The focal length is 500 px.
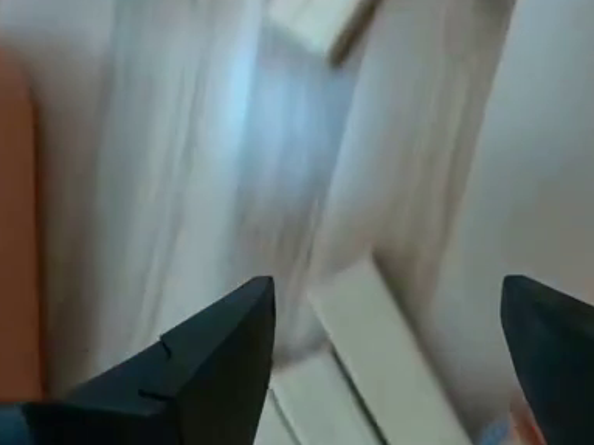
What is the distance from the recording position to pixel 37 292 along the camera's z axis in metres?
0.19

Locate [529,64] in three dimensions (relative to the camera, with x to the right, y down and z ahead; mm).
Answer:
(75, -51, 154)

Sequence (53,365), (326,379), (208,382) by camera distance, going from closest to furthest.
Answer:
(208,382) < (326,379) < (53,365)

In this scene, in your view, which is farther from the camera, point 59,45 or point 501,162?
point 59,45

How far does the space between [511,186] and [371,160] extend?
1.85 inches

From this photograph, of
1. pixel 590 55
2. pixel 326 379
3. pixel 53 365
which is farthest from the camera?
pixel 53 365

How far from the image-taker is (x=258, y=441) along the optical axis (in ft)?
0.62

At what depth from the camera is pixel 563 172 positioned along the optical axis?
0.16 metres

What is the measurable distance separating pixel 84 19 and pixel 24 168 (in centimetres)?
5.5

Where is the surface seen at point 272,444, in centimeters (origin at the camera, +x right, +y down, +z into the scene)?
(-0.9, 8.2, 18.7)

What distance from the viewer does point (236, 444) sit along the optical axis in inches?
3.22

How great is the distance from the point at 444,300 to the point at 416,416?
0.04 metres

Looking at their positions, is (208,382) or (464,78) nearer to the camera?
(208,382)

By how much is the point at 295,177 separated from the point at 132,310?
0.257 ft

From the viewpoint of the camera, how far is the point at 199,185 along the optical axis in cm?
18.0

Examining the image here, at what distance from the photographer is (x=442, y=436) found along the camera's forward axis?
174mm

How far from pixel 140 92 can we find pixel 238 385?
0.13m

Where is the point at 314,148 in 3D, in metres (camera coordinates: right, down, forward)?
(0.006, -0.025, 0.171)

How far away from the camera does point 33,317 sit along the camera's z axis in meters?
0.18

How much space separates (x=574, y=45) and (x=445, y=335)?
10.4 centimetres

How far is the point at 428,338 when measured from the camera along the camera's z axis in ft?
0.57

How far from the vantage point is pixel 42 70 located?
18.4 centimetres

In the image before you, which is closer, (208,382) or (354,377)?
(208,382)
